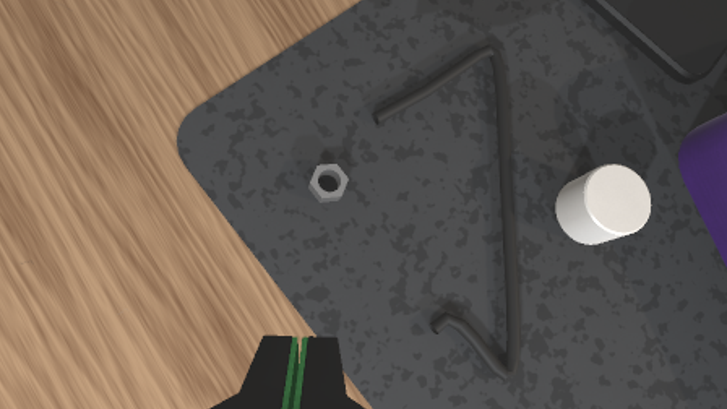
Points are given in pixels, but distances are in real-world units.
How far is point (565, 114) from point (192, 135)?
154mm

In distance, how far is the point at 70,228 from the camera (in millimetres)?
215

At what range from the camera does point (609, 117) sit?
0.27 meters

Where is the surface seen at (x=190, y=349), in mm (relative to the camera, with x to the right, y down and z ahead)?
(-61, 51, 214)

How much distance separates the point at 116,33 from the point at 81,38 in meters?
0.01

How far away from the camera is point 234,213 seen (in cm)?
22.8

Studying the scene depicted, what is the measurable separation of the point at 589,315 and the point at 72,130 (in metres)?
0.21

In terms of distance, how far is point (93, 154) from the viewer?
22.3 centimetres

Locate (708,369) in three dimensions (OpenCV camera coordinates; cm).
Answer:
(13.8, 6.6, 25.2)

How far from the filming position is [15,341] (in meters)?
0.20

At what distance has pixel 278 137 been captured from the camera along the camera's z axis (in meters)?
0.24

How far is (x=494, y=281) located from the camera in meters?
0.24

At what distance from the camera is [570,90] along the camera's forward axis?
0.887 feet
